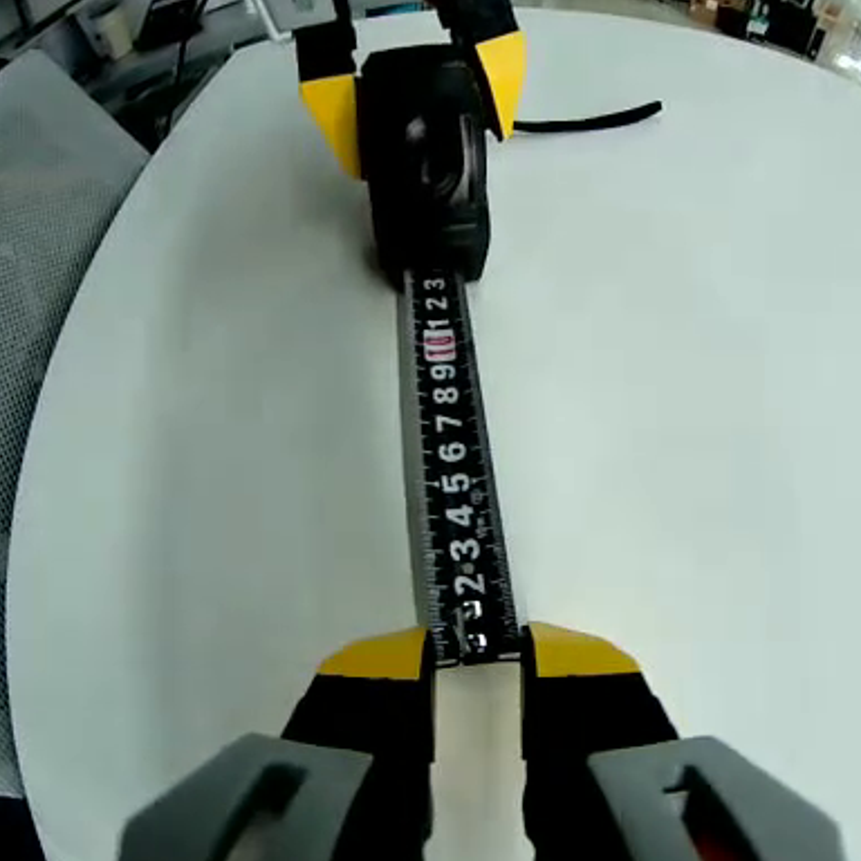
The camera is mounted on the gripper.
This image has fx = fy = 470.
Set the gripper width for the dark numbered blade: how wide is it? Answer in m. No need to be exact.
0.02
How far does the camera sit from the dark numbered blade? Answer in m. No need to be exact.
0.11
